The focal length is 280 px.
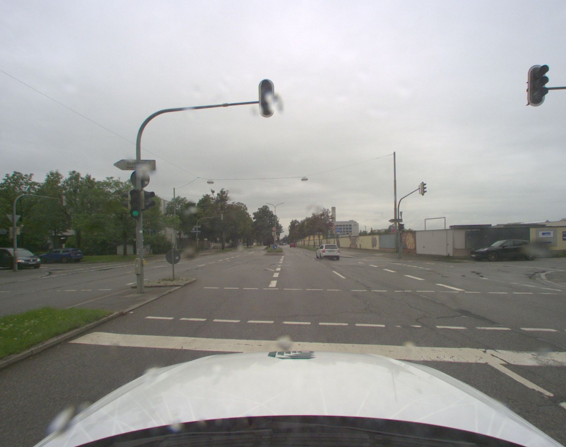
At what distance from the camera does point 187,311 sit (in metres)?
6.23

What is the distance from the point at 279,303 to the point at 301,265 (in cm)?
1197

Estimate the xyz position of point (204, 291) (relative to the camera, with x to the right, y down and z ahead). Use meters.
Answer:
(-2.49, 2.16, 8.95)

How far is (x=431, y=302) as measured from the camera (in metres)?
6.97

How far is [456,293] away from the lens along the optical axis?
825 centimetres

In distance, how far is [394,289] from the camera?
352 inches

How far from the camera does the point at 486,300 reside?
721 centimetres

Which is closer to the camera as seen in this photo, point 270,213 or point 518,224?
point 518,224

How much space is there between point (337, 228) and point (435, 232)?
1551 centimetres

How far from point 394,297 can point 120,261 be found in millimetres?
34112

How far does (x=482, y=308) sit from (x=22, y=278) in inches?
846

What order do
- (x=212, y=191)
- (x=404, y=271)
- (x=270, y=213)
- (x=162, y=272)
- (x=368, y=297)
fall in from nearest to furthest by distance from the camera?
(x=368, y=297), (x=404, y=271), (x=162, y=272), (x=212, y=191), (x=270, y=213)

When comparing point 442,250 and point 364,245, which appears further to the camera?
point 364,245

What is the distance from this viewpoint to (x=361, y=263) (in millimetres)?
21128

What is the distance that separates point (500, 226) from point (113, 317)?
32404 mm

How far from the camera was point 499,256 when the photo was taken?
68.8 feet

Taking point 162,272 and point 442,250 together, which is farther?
point 442,250

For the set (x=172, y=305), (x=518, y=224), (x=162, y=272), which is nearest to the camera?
(x=172, y=305)

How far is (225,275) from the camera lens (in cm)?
1343

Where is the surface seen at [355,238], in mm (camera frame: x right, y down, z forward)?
(12882, 2753, 49911)

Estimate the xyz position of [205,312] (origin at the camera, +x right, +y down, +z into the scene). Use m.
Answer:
(-1.74, 1.96, 6.25)

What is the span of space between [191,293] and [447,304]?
23.2 feet

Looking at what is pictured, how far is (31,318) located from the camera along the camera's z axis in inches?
198
